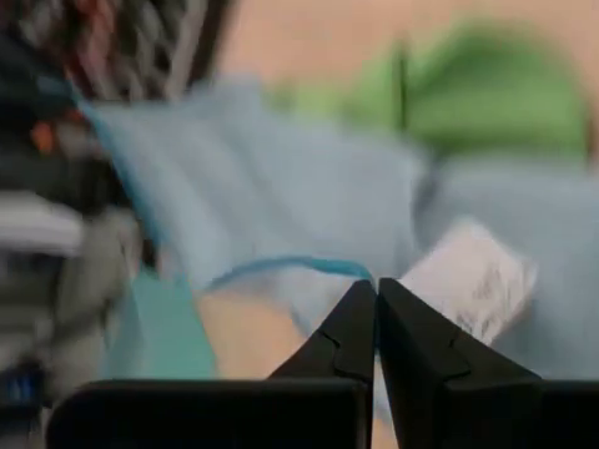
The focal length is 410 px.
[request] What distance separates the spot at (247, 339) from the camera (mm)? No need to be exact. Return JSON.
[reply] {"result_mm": 380}
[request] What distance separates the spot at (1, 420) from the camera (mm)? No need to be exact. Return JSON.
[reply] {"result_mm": 628}
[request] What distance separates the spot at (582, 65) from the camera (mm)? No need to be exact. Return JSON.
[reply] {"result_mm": 166}
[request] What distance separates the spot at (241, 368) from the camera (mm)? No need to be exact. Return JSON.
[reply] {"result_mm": 383}
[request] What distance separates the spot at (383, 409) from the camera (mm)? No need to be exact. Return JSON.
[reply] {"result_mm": 228}
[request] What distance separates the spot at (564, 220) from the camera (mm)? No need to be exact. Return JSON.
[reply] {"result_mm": 160}
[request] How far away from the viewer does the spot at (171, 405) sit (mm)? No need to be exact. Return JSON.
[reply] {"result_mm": 36}
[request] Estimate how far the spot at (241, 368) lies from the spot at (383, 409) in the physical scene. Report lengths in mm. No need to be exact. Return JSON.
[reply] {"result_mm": 188}
